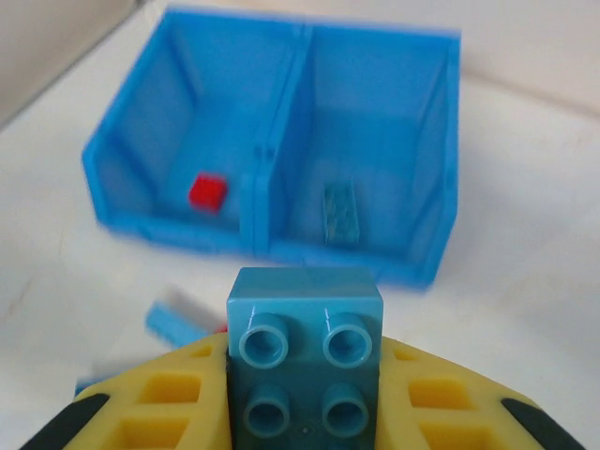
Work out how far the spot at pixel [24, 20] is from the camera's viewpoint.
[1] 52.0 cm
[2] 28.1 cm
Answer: [1] 52.0 cm
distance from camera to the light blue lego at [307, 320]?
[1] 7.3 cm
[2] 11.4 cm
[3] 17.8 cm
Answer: [1] 7.3 cm
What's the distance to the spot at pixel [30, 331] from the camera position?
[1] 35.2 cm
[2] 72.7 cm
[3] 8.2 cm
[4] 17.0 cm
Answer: [1] 35.2 cm
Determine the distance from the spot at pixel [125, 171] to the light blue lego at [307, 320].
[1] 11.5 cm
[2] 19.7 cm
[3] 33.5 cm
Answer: [3] 33.5 cm
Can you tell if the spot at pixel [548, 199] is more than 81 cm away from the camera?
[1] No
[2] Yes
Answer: [1] No
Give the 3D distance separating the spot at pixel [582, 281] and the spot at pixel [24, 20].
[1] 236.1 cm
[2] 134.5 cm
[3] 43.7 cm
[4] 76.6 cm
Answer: [4] 76.6 cm
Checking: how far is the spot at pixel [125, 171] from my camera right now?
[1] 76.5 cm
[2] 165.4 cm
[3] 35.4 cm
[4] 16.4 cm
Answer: [3] 35.4 cm
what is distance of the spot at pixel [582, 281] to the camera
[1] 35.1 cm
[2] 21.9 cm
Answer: [1] 35.1 cm
